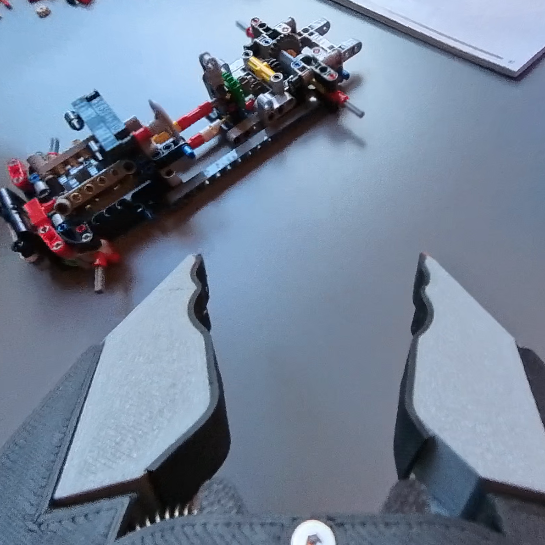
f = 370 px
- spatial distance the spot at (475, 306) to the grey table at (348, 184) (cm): 13.5
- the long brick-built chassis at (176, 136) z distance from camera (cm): 22.1
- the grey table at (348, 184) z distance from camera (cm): 21.8
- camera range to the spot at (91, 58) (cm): 34.3
